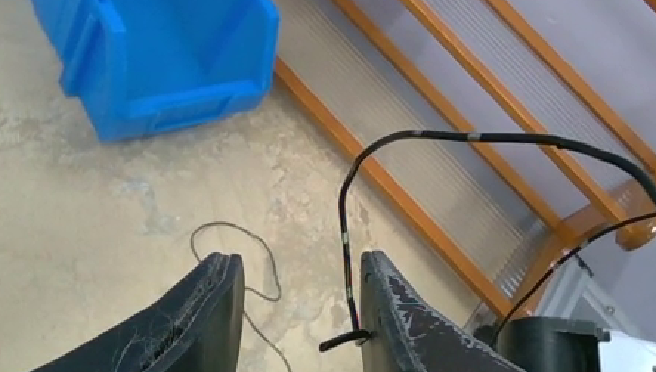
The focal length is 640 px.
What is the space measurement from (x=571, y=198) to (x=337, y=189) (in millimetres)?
281

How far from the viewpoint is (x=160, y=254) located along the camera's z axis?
48.9 cm

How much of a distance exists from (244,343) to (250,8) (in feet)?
0.903

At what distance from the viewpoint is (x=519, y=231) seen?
0.728 metres

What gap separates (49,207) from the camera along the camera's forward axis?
461mm

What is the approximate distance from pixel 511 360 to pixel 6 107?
1.385 feet

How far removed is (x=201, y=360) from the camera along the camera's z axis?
0.330 feet

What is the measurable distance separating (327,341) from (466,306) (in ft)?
0.563

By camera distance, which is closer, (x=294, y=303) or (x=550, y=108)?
(x=294, y=303)

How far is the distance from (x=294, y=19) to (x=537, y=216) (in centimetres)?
35.9

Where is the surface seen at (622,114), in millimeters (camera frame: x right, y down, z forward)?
(297, -72, 632)

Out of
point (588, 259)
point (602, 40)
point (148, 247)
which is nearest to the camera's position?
point (148, 247)

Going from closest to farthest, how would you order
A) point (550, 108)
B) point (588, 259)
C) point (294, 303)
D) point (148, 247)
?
point (148, 247)
point (294, 303)
point (550, 108)
point (588, 259)

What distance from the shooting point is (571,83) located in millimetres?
628

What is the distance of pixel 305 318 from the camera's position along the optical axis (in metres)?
0.527

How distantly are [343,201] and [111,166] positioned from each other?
0.218 m

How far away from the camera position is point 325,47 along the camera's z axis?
714mm

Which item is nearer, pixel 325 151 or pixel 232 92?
pixel 232 92

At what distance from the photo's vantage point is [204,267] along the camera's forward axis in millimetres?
132

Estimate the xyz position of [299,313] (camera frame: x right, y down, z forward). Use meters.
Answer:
(-0.024, 0.105, 0.527)

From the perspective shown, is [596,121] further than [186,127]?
Yes

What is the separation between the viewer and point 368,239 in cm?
60.7

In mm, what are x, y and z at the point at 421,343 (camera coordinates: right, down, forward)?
(14, 23, 92)
